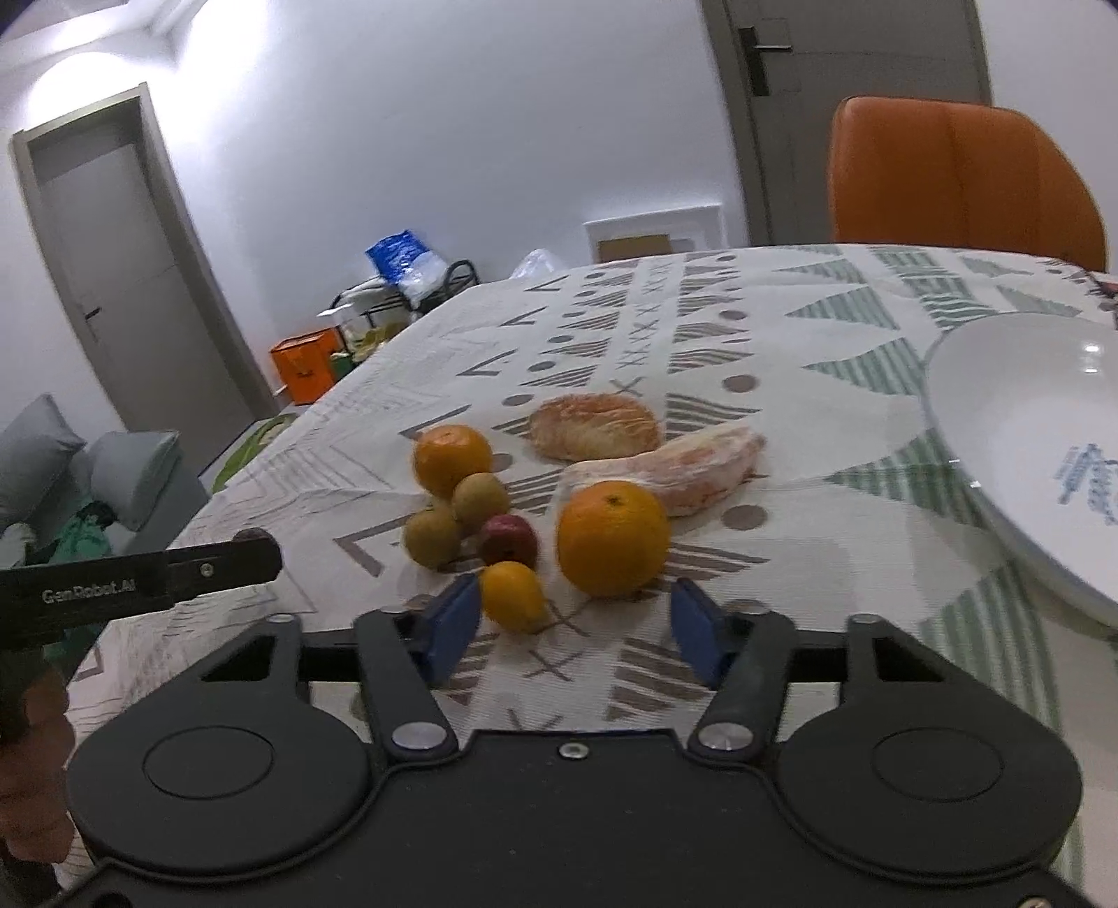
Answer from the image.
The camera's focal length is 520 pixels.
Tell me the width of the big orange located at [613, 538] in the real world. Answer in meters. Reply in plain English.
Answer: Width-wise, the big orange located at [613, 538] comes in at 0.039 m.
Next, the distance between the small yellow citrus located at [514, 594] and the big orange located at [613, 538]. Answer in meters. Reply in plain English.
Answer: Measured in 3D, the distance from the small yellow citrus located at [514, 594] to the big orange located at [613, 538] is 0.039 m.
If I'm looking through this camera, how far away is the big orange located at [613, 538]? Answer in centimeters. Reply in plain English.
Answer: From the viewpoint of this photo, the big orange located at [613, 538] is 16.9 cm away.
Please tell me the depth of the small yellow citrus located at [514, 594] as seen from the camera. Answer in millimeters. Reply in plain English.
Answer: Relative to the camera, the small yellow citrus located at [514, 594] sits at a depth of 173 mm.
